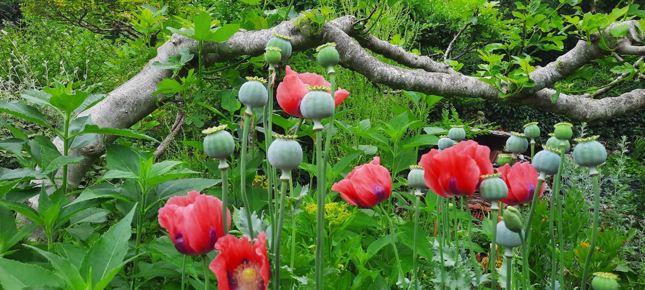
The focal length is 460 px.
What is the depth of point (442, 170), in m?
0.652
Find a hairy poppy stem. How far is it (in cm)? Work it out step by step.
Location: (560, 212)
Opposite edges: (560, 141), (560, 287)
Span in the image = 287 - 141 = 146 px
Physical span ≈ 22.1 cm
Distance = focal length * physical span / span in the image = 460 * 22.1 / 146 = 69.6 cm
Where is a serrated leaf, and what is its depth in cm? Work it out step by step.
Location: (108, 250)
Opposite edges: (86, 279), (135, 206)
Span in the image = sqrt((135 - 86)^2 + (279 - 206)^2) = 88 px
Physical span ≈ 11.7 cm
Distance = focal length * physical span / span in the image = 460 * 11.7 / 88 = 61.2 cm
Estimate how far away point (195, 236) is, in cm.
55.6
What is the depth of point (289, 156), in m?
0.529
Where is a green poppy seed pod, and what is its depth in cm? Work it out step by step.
Location: (317, 105)
Opposite edges: (314, 131), (319, 86)
Span in the image = sqrt((319 - 314)^2 + (131 - 86)^2) = 45 px
Physical span ≈ 5.3 cm
Distance = focal length * physical span / span in the image = 460 * 5.3 / 45 = 54.2 cm
